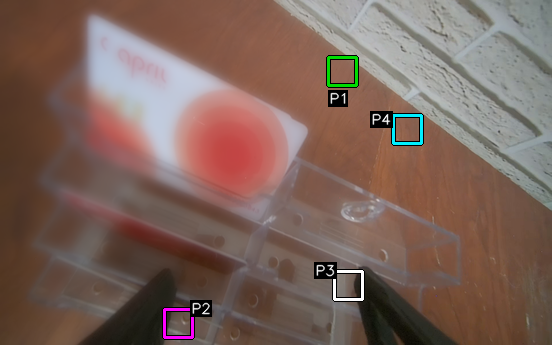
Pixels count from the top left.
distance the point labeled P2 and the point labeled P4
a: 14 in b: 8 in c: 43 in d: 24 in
a
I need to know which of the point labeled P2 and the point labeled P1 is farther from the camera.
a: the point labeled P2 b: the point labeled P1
b
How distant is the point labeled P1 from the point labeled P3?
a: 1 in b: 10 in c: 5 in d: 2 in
b
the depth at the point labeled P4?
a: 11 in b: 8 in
a
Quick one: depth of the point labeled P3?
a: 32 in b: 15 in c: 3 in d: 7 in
d
